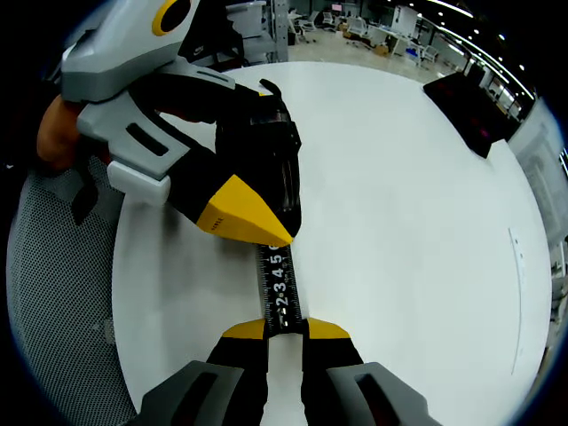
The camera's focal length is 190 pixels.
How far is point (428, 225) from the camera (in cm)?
15.0
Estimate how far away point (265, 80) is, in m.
0.259
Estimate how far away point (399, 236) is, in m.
0.147
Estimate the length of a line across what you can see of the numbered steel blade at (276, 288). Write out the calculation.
Physical size ≈ 2.2 cm
Edge pixels: (261, 291), (295, 286)
Apparent size = √((295 - 261)² + (291 - 286)²) = 34 px
